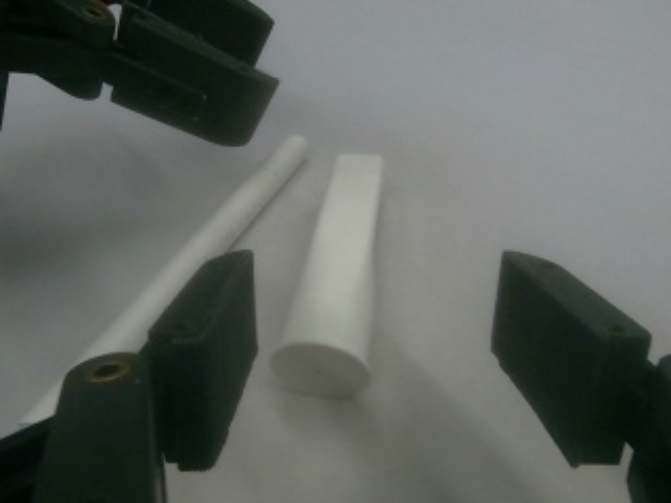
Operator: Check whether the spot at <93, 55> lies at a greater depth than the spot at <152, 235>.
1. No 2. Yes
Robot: 1
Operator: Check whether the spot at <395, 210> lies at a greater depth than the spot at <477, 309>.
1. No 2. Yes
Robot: 2
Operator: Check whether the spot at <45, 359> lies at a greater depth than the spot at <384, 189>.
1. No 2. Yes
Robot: 1
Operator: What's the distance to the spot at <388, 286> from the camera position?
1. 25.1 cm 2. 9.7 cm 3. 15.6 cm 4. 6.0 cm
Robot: 3
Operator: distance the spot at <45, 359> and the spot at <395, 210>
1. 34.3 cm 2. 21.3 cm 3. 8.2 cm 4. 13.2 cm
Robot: 4
